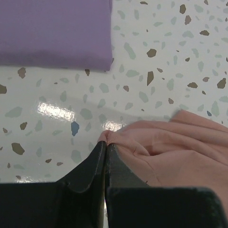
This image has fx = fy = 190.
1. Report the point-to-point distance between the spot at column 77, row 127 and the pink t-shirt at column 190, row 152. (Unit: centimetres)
17.3cm
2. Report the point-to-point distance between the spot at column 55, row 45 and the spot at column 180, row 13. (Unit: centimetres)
23.7cm
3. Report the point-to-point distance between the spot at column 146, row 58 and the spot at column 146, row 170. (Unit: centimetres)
18.2cm
